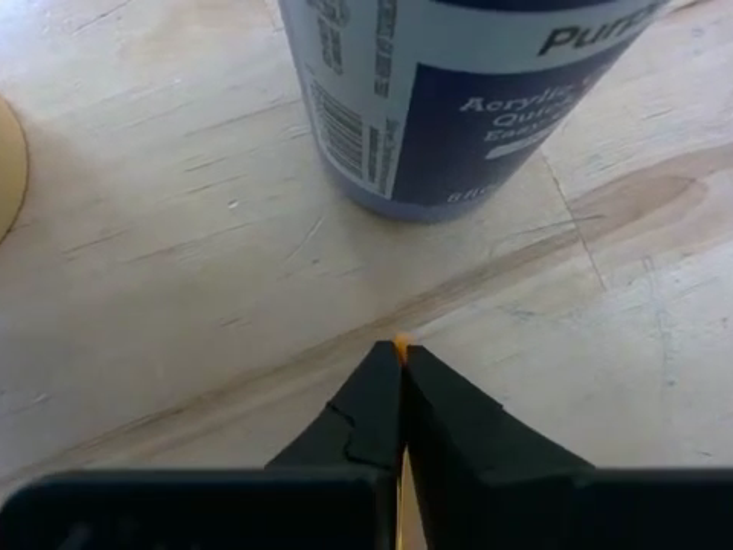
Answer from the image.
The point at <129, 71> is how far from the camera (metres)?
0.110 m

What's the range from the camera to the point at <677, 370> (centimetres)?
9.8 cm

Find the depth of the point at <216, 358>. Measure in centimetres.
9.9 cm

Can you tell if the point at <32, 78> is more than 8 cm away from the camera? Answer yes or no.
yes

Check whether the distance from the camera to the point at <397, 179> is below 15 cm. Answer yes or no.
yes

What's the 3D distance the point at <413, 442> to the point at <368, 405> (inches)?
0.8 in

